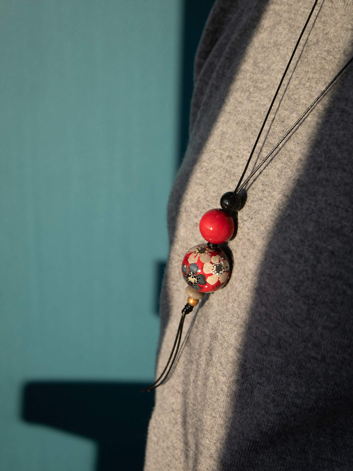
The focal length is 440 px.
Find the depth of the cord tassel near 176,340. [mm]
Depth: 240 mm.
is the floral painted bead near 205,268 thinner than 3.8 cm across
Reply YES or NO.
YES
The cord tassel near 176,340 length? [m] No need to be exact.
It's 0.05 m long.
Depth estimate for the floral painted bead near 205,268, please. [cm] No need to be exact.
The depth is 21 cm.
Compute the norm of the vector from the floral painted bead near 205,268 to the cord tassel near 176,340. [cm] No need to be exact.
The distance is about 5 cm.
